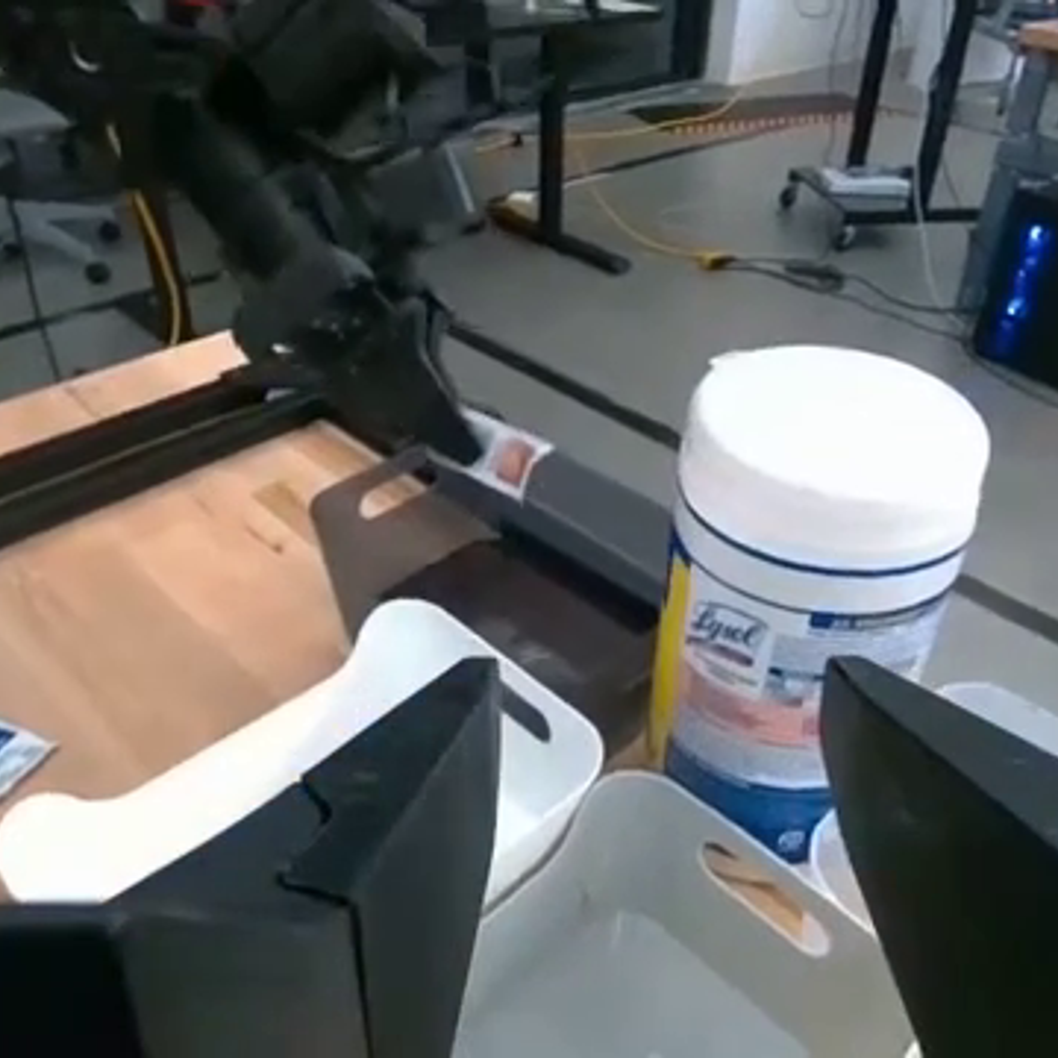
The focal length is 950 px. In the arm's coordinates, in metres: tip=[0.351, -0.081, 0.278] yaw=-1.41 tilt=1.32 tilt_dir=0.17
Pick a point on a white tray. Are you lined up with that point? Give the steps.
White tray: pixel (80, 847)
Where the gripper would land, going straight down: below the picture
Error right in the picture ≈ -0.210 m
Error up in the picture ≈ 0.149 m
Picture right, in the arm's axes = (cos(yaw), sin(yaw)) = (cos(-1.41), sin(-1.41)) = (0.160, -0.987)
Picture up, in the arm's axes = (-sin(yaw), cos(yaw)) = (0.987, 0.160)
Move = error right * picture right + error up * picture up = -0.210 * (0.160, -0.987) + 0.149 * (0.987, 0.160) = (0.113, 0.231) m
Goal = tip + move = (0.351, -0.081) + (0.113, 0.231) = (0.464, 0.150) m
Distance to move = sqrt(0.113^2 + 0.231^2) = 0.257 m
Lined up (within 0.02 m)? 0.257 >= 0.02, so no
